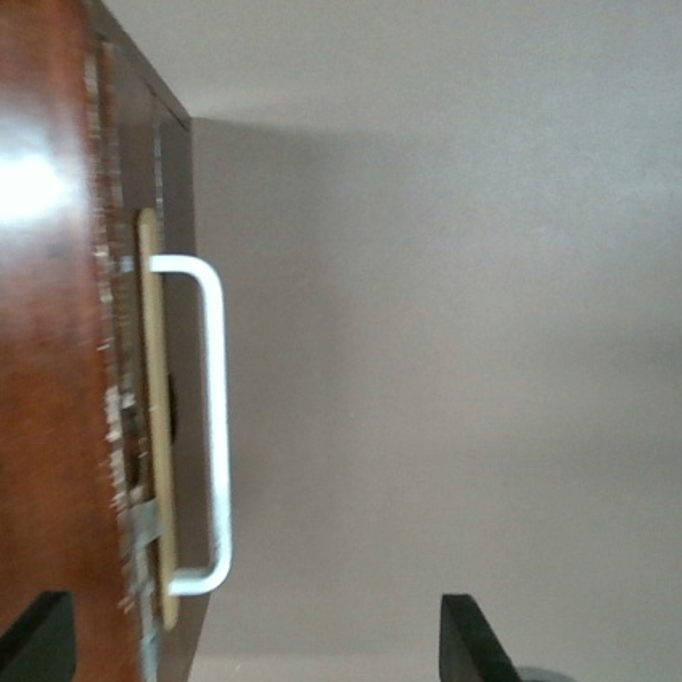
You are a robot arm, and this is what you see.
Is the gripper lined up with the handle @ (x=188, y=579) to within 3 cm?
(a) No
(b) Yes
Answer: a
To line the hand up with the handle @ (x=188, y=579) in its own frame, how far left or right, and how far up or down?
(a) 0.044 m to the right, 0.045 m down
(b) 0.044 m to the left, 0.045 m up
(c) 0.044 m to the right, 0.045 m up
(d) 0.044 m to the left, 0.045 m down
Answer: d
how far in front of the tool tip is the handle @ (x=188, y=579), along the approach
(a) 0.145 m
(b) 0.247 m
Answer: a
